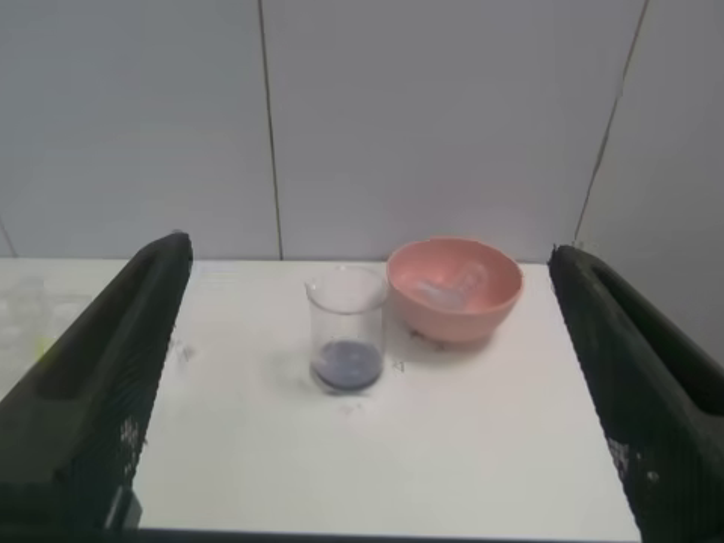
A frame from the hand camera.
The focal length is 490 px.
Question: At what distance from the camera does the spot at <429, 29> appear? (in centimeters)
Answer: 53.0cm from the camera.

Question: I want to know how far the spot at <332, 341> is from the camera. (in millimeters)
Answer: Somewhere near 455mm.

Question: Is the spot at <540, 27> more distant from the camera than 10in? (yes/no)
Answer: Yes

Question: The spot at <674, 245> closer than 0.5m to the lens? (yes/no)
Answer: No

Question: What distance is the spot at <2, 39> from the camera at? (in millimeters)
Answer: The depth is 534mm.

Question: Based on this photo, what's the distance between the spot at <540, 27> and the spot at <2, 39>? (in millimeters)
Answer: I'd say 601mm.

